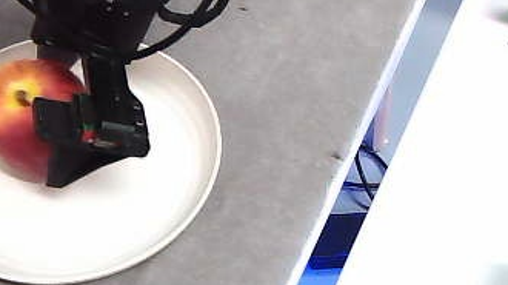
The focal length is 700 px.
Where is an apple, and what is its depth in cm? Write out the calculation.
Location: (8, 91)
Opposite edges: (1, 158), (45, 60)
Size in the image = sqrt((45 - 1)^2 + (158 - 60)^2) = 107 px
Real size ≈ 6.9 cm
Depth = focal length * real size / size in the image = 700 * 6.9 / 107 = 45.1 cm
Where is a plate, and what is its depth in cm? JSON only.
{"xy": [19, 230], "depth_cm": 45.7}
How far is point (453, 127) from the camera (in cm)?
53.5
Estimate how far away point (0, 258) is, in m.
0.443
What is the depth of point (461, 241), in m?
0.488
